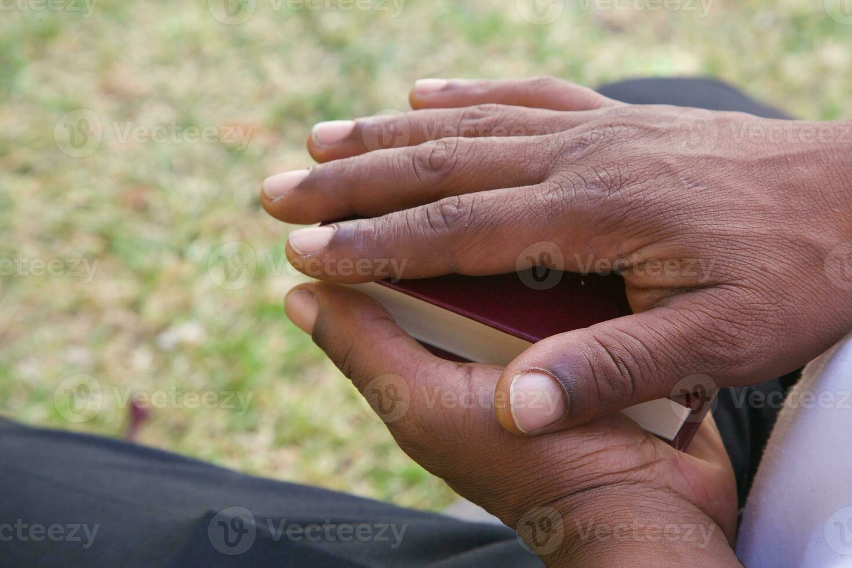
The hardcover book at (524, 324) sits 0.275 m from the camera.
